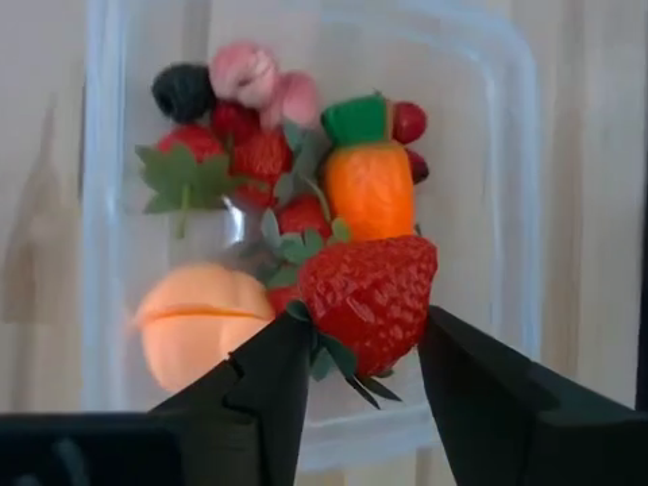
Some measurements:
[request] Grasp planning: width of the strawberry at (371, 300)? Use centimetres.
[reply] 2.7 centimetres.
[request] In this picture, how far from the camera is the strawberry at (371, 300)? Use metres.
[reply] 0.095 metres.
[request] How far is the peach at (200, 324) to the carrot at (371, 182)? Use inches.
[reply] 3.7 inches.
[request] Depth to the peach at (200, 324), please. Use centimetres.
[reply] 16.0 centimetres.
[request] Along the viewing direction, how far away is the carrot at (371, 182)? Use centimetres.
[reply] 19.3 centimetres.
